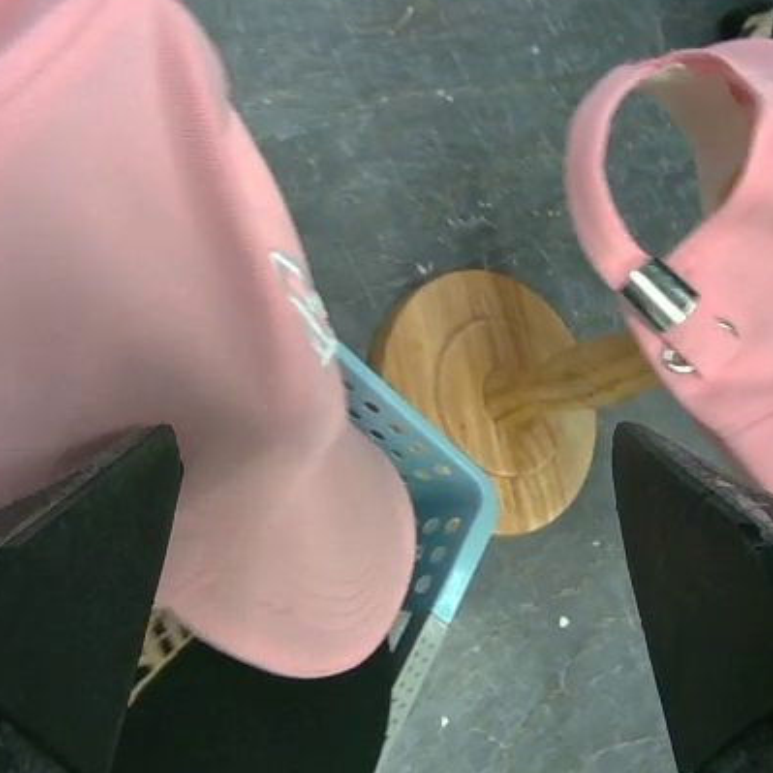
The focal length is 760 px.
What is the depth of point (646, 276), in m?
0.253
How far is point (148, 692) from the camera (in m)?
0.205
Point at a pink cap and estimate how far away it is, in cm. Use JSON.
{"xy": [35, 247], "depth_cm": 13.6}
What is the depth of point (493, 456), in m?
0.415
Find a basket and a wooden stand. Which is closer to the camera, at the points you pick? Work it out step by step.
Basket: pixel (450, 489), depth ~ 34.6 cm
Wooden stand: pixel (475, 351), depth ~ 42.7 cm
Compare the depths: 34.6 < 42.7
Closer to the camera: basket
